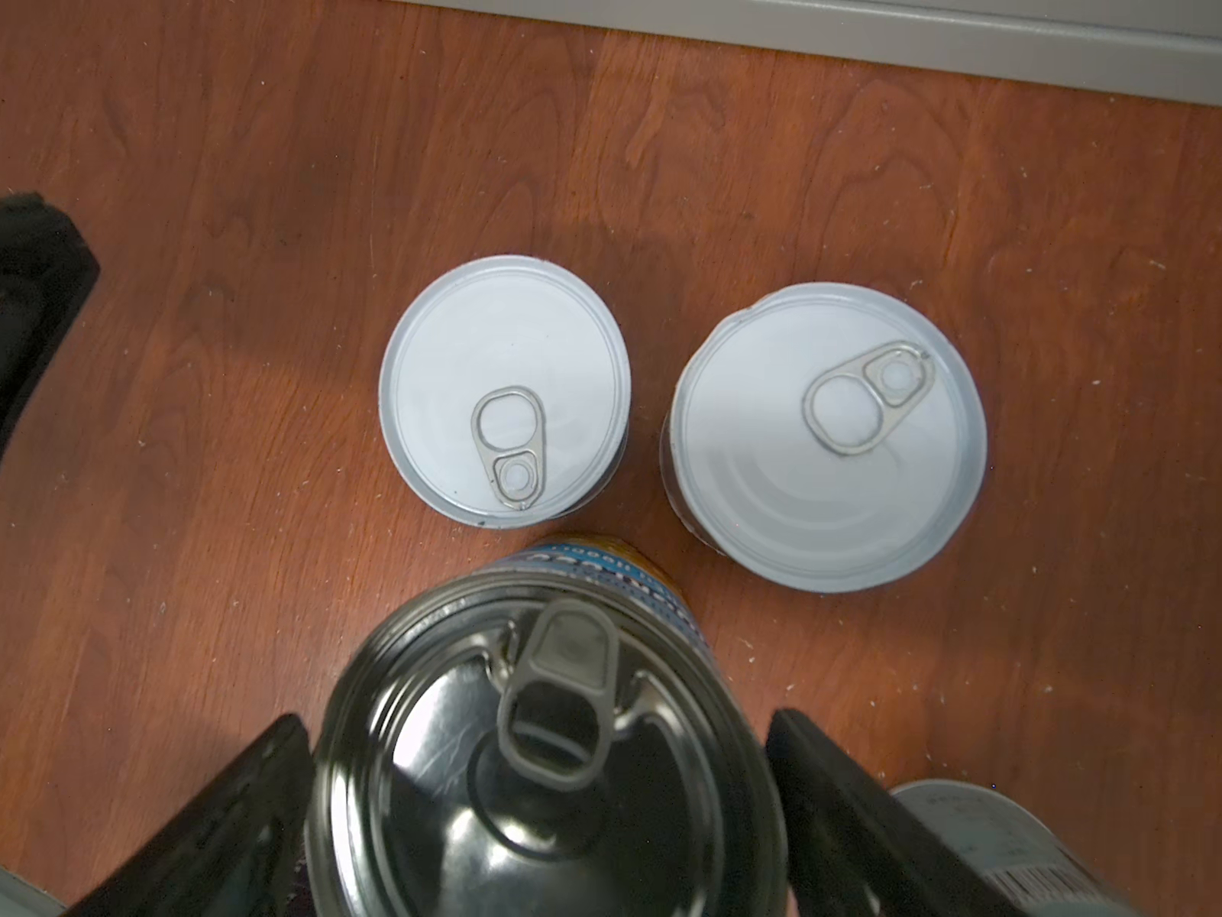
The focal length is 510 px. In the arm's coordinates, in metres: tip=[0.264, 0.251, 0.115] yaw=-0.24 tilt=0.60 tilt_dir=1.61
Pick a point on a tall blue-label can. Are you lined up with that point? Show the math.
Tall blue-label can: at (550, 763)
Spot straight below the gripper: (532, 741)
Offset right in the picture ≈ 0.004 m
Offset up in the picture ≈ -0.002 m
Picture right, in the arm's axes = (cos(yaw), sin(yaw)) = (cos(-0.24), sin(-0.24)) = (0.971, -0.238)
Picture up, in the arm's axes = (-sin(yaw), cos(yaw)) = (0.238, 0.971)
Move = offset right · picture right + offset up · picture up = 0.004 · (0.971, -0.238) + (-0.002) · (0.238, 0.971) = (0.003, -0.003) m
Goal = tip + move = (0.264, 0.251) + (0.003, -0.003) = (0.267, 0.248) m
Distance to move = √(0.003² + (-0.003)²) = 0.004 m
Lined up (within 0.02 m)? 0.004 < 0.02, so yes
